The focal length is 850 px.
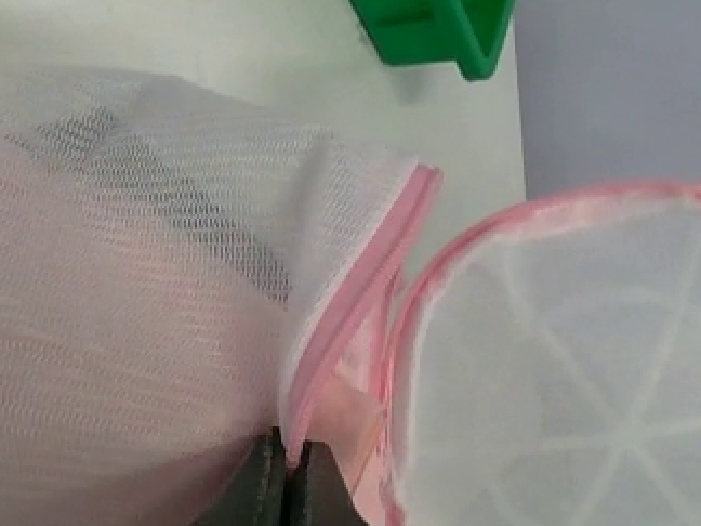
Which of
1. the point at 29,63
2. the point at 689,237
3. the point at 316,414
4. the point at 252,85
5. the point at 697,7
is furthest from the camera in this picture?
the point at 697,7

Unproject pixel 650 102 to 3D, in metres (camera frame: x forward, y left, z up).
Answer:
(0.689, -0.236, 0.125)

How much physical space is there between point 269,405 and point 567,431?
0.14 metres

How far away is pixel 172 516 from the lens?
0.527 ft

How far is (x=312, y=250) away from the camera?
16.6 centimetres

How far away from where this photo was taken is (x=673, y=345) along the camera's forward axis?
26.0cm

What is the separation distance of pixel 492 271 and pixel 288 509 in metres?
0.15

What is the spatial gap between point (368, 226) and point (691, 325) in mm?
137

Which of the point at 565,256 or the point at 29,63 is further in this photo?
the point at 29,63

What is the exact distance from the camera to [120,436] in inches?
6.58

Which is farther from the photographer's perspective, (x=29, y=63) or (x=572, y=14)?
(x=572, y=14)

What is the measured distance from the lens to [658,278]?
25.6cm

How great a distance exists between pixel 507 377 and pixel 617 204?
0.06 metres

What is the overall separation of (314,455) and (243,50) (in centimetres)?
29.2

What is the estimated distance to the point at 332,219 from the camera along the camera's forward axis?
17.0 cm

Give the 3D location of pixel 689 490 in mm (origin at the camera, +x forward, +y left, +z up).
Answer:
(270, -110, -74)

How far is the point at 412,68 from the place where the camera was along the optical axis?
533mm

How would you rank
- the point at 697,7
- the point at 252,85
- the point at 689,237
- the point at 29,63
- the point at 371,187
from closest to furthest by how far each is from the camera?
1. the point at 371,187
2. the point at 689,237
3. the point at 29,63
4. the point at 252,85
5. the point at 697,7

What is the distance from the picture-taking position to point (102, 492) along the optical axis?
16.8 centimetres

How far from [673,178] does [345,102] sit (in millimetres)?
344

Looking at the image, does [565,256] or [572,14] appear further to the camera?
[572,14]

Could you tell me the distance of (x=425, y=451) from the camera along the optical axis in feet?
0.85

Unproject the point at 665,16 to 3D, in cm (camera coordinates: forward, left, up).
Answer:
(67.5, -24.1, 18.7)
